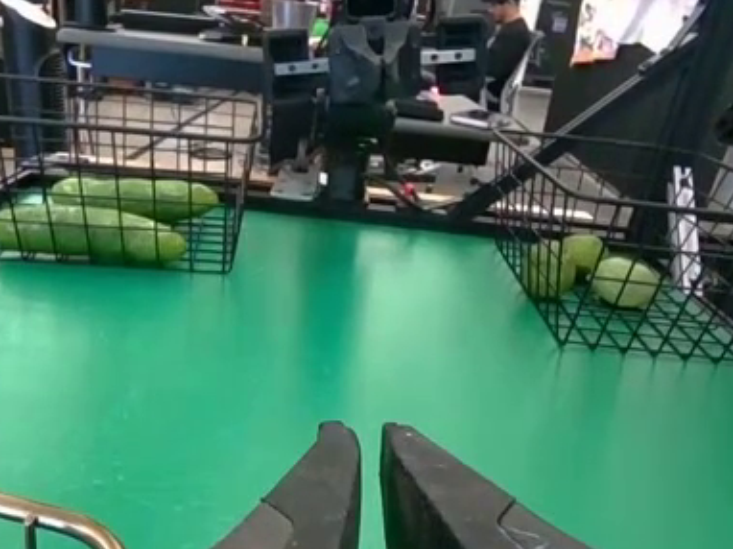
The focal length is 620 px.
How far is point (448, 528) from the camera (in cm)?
6.8
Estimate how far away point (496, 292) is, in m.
0.596
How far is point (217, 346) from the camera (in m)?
0.444
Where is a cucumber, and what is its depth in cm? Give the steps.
Location: (165, 200)
Edges: (50, 195), (217, 203)
Apparent size = √((217 − 50)² + (203 − 195)²) = 167 px
Actual size ≈ 16.3 cm
Depth = focal length × actual size / apparent size = 620 × 16.3 / 167 = 60.5 cm
